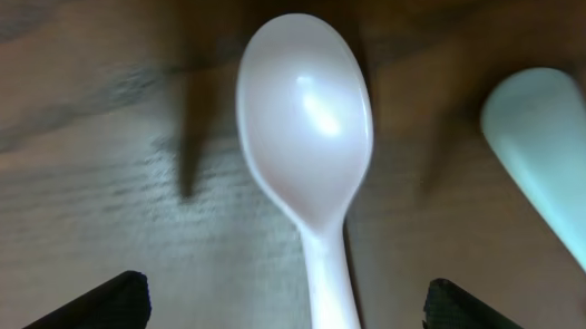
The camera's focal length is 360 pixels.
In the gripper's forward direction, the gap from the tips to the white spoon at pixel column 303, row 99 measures 1 cm.
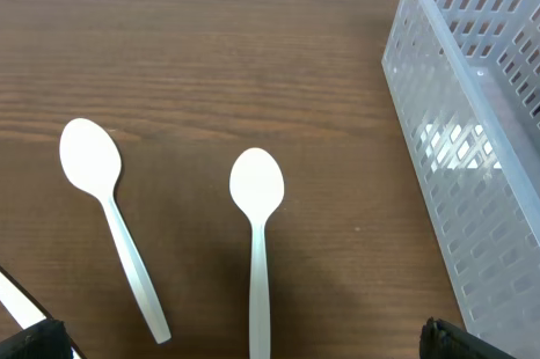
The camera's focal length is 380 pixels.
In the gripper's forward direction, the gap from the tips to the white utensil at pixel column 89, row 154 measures 18 cm.
